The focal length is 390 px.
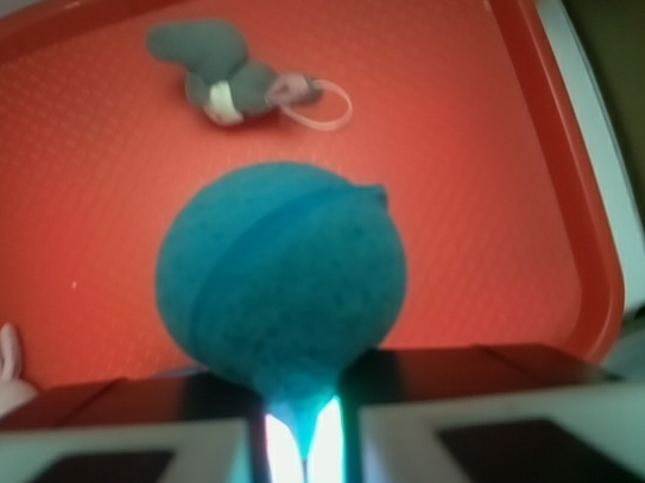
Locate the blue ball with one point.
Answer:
(282, 275)

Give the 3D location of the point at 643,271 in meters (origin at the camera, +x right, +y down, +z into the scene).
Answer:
(0.223, 0.020, 0.264)

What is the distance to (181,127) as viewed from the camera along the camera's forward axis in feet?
0.753

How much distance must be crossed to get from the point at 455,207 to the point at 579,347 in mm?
118

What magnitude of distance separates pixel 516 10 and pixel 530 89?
5.0 cm

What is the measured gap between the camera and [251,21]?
236 mm

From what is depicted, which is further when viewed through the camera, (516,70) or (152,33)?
(516,70)

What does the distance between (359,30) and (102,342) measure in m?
0.244

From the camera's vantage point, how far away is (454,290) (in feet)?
0.794

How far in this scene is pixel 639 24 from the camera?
0.722ft

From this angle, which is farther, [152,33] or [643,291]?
[643,291]

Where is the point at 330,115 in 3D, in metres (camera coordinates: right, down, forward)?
(0.005, -0.076, 0.239)

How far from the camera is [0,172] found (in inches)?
8.54

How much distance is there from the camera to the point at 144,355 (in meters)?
0.222

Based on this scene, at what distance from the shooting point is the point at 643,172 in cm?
25.3

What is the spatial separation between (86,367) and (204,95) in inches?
6.73

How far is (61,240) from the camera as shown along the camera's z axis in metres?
0.220
